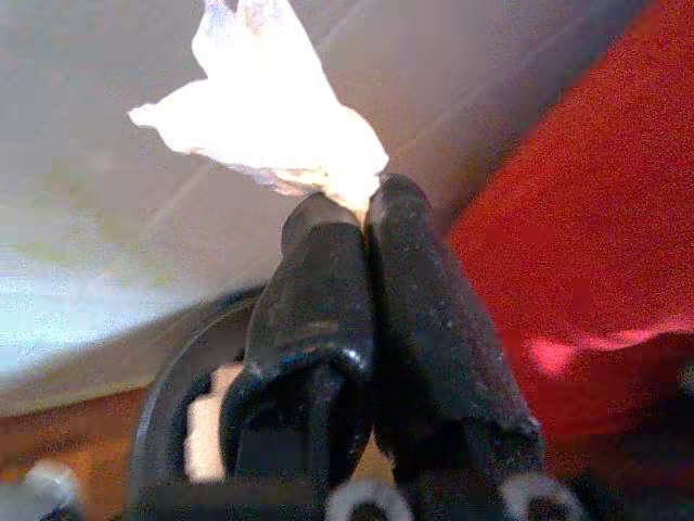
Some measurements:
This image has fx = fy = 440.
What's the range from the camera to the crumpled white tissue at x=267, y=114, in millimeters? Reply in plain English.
The distance from the camera to the crumpled white tissue at x=267, y=114 is 87 millimeters.
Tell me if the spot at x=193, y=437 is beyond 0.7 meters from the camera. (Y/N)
N.
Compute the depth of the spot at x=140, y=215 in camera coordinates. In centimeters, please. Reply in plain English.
Measured from the camera, the spot at x=140, y=215 is 25.7 centimeters away.
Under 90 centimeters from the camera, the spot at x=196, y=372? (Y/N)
Y.
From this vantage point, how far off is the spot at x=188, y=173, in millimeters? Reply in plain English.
From the viewpoint of this photo, the spot at x=188, y=173 is 235 millimeters away.
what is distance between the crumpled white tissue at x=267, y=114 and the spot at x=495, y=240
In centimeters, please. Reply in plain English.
The vector from the crumpled white tissue at x=267, y=114 to the spot at x=495, y=240 has a length of 20.5 centimeters.
